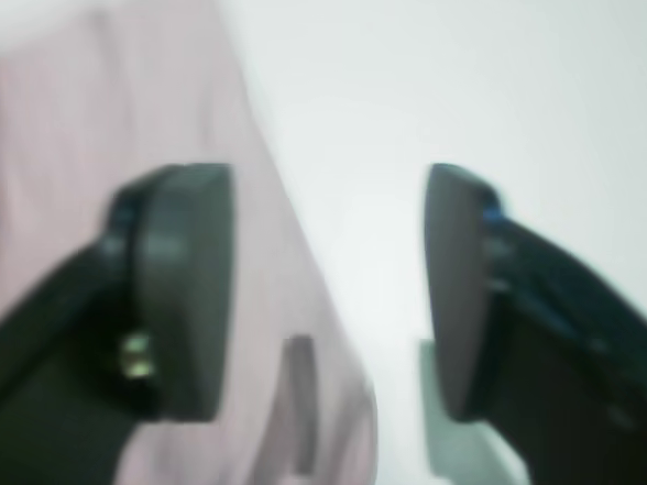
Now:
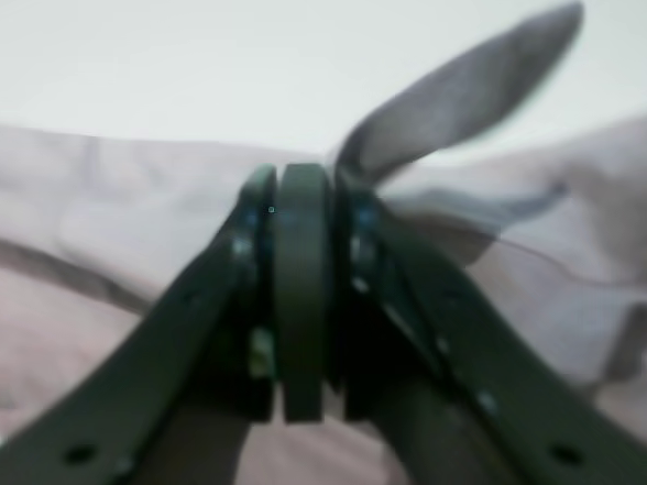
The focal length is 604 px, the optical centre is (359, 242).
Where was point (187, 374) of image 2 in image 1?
on the gripper
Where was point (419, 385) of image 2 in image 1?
on the gripper
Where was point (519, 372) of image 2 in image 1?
on the gripper
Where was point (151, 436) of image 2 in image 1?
on the gripper
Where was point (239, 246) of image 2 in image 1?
on the gripper
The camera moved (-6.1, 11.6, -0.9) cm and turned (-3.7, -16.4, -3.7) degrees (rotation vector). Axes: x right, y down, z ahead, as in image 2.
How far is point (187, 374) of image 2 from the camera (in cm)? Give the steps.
In image 1: it moves with the camera, so can't triangulate
Depth ≈ 7.0 cm
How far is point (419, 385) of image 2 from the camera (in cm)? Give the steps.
In image 1: it moves with the camera, so can't triangulate
Depth ≈ 7.8 cm
